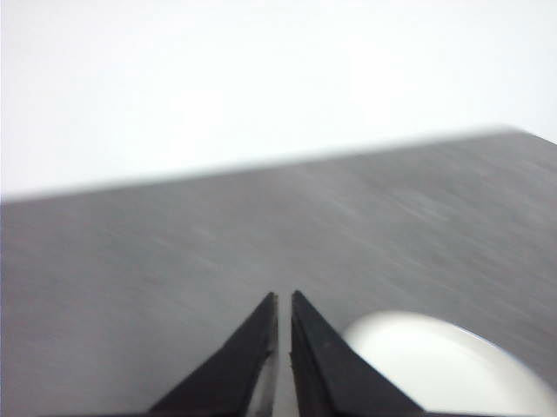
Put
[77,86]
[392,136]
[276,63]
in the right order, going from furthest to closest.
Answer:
[392,136]
[276,63]
[77,86]

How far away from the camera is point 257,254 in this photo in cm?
57.7

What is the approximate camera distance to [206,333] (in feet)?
1.50

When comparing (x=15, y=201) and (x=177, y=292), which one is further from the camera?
(x=15, y=201)

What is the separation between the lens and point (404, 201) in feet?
2.40

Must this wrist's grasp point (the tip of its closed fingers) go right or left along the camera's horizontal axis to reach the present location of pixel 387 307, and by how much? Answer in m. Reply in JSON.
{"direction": "right", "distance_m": 0.130}

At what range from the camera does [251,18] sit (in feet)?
2.29

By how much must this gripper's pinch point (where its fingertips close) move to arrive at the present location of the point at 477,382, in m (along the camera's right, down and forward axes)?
(0.201, 0.153, 0.294)

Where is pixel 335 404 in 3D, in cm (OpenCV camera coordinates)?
(0.9, 3.4, 6.8)

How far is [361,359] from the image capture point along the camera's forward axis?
0.267 ft

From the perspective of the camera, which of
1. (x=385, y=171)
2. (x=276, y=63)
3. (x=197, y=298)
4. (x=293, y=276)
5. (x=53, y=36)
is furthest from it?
(x=385, y=171)

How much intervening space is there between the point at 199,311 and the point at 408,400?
0.44 meters

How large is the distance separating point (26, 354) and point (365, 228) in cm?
48.6

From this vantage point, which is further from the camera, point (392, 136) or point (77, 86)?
point (392, 136)

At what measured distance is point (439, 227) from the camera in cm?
66.8

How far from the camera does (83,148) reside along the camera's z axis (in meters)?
0.68

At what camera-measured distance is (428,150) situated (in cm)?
92.5

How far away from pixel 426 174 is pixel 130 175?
1.929 feet

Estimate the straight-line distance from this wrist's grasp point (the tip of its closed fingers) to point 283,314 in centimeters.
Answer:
37.8

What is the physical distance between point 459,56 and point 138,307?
2.910 ft

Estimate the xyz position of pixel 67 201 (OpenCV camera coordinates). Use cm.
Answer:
(-35.9, -1.3, 65.7)

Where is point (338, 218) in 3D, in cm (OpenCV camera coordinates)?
(9.2, 1.6, 67.1)

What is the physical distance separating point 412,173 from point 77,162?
25.29 inches

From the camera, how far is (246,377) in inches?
3.01

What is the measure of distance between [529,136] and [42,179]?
1.13 metres

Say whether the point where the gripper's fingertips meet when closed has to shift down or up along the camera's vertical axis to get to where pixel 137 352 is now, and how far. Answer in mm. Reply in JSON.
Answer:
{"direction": "down", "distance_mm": 126}

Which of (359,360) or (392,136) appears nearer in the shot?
(359,360)
